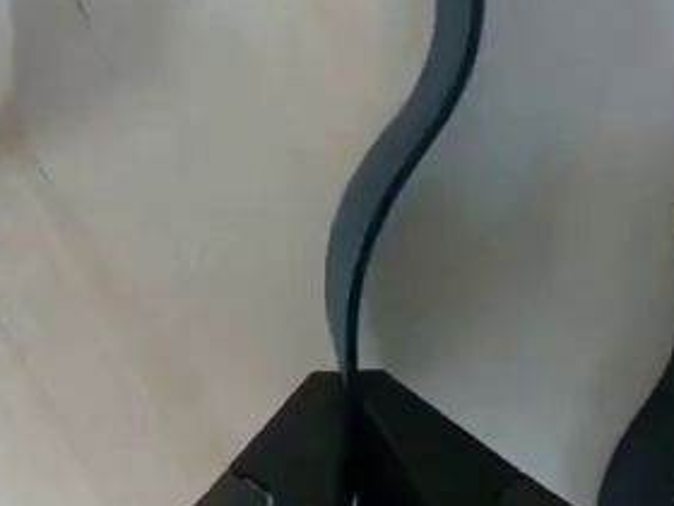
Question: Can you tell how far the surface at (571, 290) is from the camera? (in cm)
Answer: 11.5 cm.

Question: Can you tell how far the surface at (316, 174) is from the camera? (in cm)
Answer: 10.8 cm.

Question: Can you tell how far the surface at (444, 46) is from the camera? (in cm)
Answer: 10.5 cm.

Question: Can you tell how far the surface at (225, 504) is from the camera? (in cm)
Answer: 6.7 cm.

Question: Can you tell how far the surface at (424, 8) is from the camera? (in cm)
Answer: 10.4 cm.

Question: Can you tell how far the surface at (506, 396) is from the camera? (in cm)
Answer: 11.8 cm.

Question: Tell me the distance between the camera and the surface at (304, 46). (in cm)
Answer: 10.4 cm.

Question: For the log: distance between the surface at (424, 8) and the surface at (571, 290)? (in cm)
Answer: 4.5 cm.

